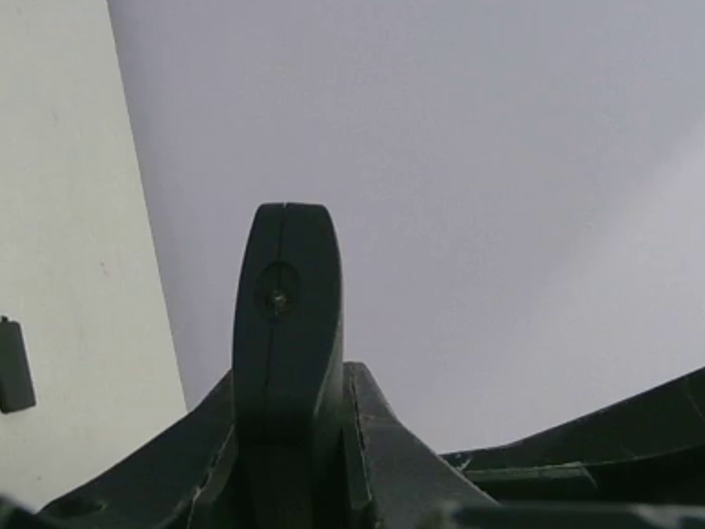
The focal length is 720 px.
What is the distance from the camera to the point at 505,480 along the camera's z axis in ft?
0.573

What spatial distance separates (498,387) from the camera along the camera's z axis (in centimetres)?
84.0

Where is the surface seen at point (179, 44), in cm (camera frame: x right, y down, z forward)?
(-22.5, -28.4, 92.9)

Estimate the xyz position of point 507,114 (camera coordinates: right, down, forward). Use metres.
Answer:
(0.189, -0.184, 0.889)

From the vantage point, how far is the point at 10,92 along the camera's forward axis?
0.546 m

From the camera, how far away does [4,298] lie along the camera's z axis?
0.458m

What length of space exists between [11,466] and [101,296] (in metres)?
0.239

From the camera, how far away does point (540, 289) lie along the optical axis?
85.5cm

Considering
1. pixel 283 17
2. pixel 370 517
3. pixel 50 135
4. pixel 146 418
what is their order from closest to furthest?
1. pixel 370 517
2. pixel 50 135
3. pixel 146 418
4. pixel 283 17

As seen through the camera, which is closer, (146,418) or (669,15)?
(146,418)

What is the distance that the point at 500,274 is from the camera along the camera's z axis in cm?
85.9

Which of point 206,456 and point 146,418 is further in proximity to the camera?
point 146,418

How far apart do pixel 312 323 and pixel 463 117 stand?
2.747 feet

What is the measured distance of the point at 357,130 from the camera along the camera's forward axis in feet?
2.942

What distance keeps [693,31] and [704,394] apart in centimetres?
82.7

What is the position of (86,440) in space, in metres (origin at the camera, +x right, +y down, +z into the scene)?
(-0.201, 0.133, 0.529)

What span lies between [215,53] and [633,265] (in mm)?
579

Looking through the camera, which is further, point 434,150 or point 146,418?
point 434,150

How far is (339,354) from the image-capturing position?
0.092 meters

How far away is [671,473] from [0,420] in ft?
1.220

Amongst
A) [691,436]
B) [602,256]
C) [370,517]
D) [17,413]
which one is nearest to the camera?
[370,517]

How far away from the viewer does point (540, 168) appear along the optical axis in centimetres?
87.7

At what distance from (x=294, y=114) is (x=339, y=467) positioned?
83.6cm
